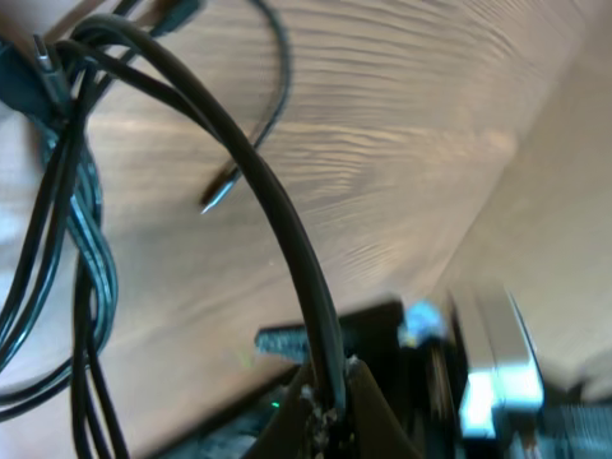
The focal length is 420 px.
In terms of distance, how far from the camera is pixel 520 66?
0.547 metres

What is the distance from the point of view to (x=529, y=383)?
0.450 feet

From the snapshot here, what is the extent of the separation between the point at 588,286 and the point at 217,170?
0.777 m

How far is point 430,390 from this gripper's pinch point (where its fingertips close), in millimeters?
112

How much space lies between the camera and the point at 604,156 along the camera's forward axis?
2.282 ft

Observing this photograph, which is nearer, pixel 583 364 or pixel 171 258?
pixel 171 258

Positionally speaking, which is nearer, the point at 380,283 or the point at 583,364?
the point at 380,283

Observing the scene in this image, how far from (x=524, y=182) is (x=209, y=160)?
0.724 m

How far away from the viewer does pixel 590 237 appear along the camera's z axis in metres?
0.732

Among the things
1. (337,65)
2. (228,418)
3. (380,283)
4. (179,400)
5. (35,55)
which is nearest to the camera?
(35,55)

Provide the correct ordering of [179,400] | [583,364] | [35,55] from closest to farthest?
[35,55], [179,400], [583,364]

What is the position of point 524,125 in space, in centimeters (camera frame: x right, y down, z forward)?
(40.2, -19.1, 72.7)

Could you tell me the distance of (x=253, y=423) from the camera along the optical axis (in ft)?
1.690

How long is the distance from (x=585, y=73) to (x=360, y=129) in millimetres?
589

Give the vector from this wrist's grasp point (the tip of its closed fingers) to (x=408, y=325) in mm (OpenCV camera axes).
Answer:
(49, 19, 129)

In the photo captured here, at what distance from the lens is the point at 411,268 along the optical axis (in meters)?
0.735

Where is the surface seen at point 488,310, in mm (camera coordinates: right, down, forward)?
(71, 31, 154)

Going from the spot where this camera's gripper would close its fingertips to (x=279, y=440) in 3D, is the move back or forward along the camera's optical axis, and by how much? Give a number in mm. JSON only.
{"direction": "back", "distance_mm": 36}

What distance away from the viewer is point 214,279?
353 mm

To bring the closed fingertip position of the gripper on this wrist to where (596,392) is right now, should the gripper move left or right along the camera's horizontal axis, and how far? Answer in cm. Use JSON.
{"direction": "right", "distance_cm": 12.8}

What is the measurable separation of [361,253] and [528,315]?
0.517 metres

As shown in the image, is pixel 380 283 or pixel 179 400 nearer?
pixel 179 400

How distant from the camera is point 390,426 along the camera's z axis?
6.1 centimetres

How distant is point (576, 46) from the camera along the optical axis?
26.45 inches

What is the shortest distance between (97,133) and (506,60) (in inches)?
19.35

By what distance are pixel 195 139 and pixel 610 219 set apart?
0.768 m

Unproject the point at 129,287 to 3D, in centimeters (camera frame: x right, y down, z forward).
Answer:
(-11.9, 3.9, 29.1)
